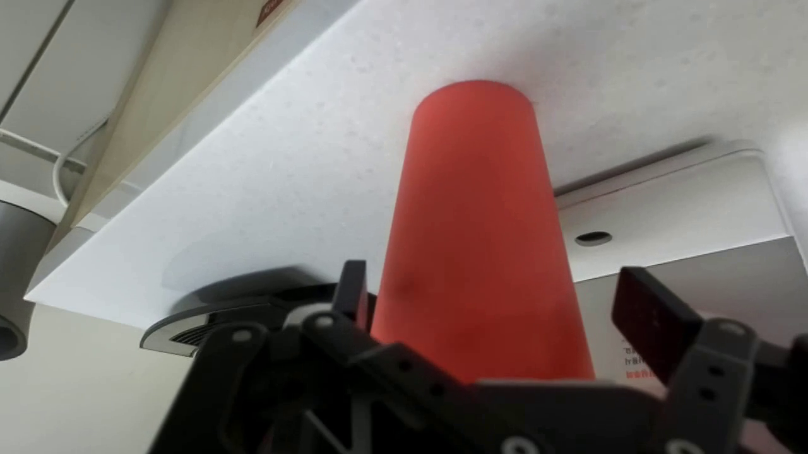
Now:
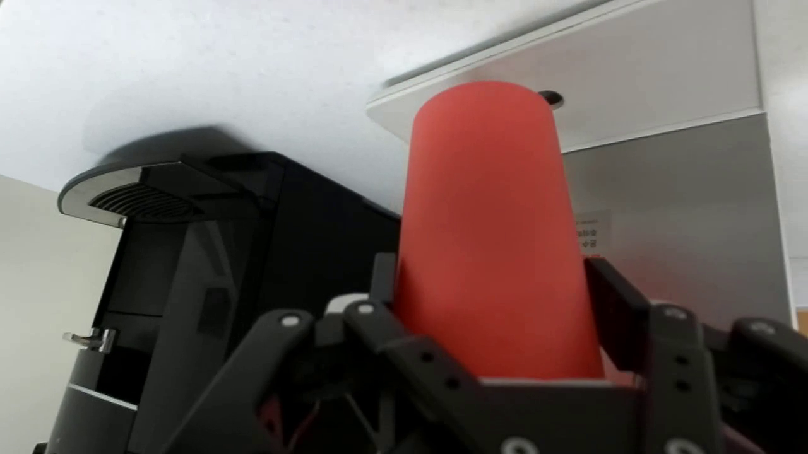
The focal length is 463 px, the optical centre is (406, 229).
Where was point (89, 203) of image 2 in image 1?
[171, 339]
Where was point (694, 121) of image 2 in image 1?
[729, 244]
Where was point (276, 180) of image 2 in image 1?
hidden
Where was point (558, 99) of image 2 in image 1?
[604, 236]
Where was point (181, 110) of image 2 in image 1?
[266, 257]
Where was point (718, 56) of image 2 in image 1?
[743, 201]
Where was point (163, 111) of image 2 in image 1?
[250, 259]
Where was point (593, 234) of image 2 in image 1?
hidden
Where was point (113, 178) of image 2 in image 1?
[202, 319]
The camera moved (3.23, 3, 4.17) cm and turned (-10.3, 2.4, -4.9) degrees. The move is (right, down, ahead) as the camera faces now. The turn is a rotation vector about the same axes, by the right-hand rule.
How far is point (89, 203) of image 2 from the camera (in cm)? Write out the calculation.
In image 1: (171, 339)
Lens distortion: small
With the camera's turn undone = (171, 339) rotated by (10.3, -2.4, 4.9) degrees = (147, 234)
Parallax in x = 147 - 89 = 58 px
Pixels from centre = 147 - 406 = -259 px
Depth = (focal length · move right - pixels from centre · move ahead) / parallax = (463 · 3.23 - (-259) · 4.17) / 58 = (1495.49 - (-1080.03)) / 58 = 2575.52 / 58 = 44.4 cm
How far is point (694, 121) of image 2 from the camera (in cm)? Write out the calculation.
In image 1: (729, 244)
Lens distortion: small
With the camera's turn undone = (729, 244) rotated by (10.3, -2.4, 4.9) degrees = (704, 187)
Parallax in y = 187 - 121 = 66 px
Pixels from centre = 187 - 229 = -42 px
Depth = (focal length · move down - pixels from centre · move ahead) / parallax = (463 · 3 - (-42) · 4.17) / 66 = (1389 - (-175.14)) / 66 = 1564.14 / 66 = 23.7 cm
